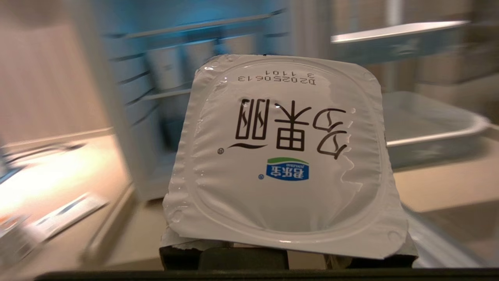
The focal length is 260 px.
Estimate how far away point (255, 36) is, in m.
0.568
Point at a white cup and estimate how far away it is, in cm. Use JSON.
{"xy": [163, 57], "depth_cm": 55.5}
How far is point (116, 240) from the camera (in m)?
0.440
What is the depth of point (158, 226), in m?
0.463
